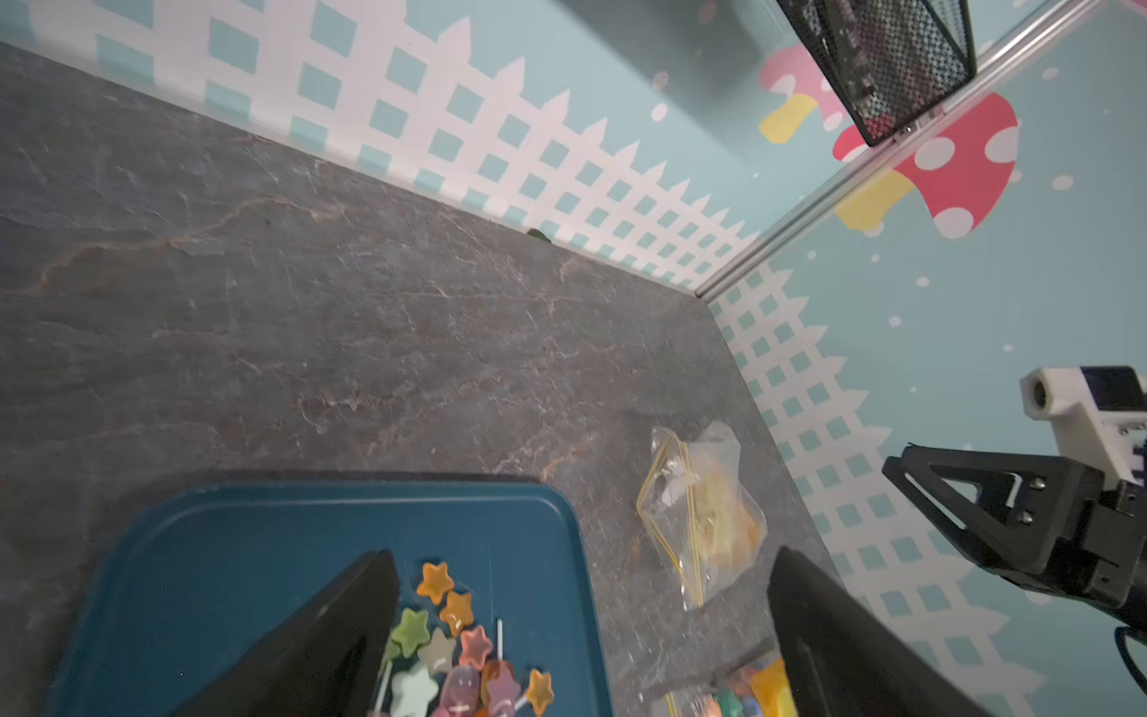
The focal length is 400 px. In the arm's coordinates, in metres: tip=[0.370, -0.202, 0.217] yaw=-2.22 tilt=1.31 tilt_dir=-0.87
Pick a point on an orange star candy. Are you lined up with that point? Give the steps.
Orange star candy: at (456, 613)
Spot straight below the gripper: (337, 674)
Gap right in the picture ≈ 0.056 m
Gap up in the picture ≈ 0.031 m
Picture right, in the arm's axes = (cos(yaw), sin(yaw)) = (cos(-2.22), sin(-2.22)) = (-0.605, -0.797)
Picture up, in the arm's axes = (-sin(yaw), cos(yaw)) = (0.797, -0.605)
Move = gap right × picture right + gap up × picture up = 0.056 × (-0.605, -0.797) + 0.031 × (0.797, -0.605) = (-0.009, -0.063) m
Goal = tip + move = (0.370, -0.202) + (-0.009, -0.063) = (0.361, -0.265) m
Distance to move = √((-0.009)² + (-0.063)²) = 0.064 m
Lined up (within 0.02 m)? 0.064 ≥ 0.02, so no
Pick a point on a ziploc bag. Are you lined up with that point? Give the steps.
Ziploc bag: at (702, 518)
Spot straight below the gripper: (337, 674)
Gap right in the picture ≈ 0.311 m
Gap up in the picture ≈ 0.144 m
Picture right, in the arm's axes = (cos(yaw), sin(yaw)) = (cos(-2.22), sin(-2.22)) = (-0.605, -0.797)
Picture up, in the arm's axes = (-sin(yaw), cos(yaw)) = (0.797, -0.605)
Move = gap right × picture right + gap up × picture up = 0.311 × (-0.605, -0.797) + 0.144 × (0.797, -0.605) = (-0.073, -0.335) m
Goal = tip + move = (0.370, -0.202) + (-0.073, -0.335) = (0.297, -0.537) m
Distance to move = √((-0.073)² + (-0.335)²) = 0.343 m
Lined up (within 0.02 m)? 0.343 ≥ 0.02, so no
